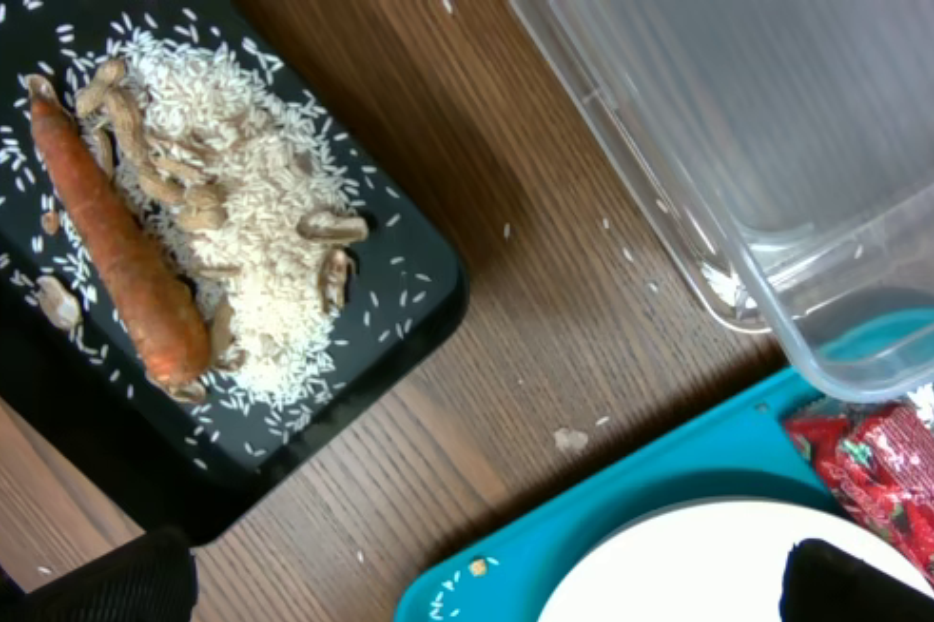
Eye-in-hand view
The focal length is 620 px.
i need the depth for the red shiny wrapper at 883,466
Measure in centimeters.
approx. 23.8cm

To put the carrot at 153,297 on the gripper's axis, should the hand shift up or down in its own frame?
down

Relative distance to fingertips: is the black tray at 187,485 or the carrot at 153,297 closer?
the carrot

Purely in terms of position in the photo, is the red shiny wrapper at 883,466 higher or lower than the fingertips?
higher

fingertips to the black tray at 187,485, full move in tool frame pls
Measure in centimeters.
14.5cm to the left, 11.8cm down, 16.3cm forward

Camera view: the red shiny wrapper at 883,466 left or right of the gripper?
right

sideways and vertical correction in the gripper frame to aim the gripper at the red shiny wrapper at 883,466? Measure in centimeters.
15.3cm to the right, 7.5cm down

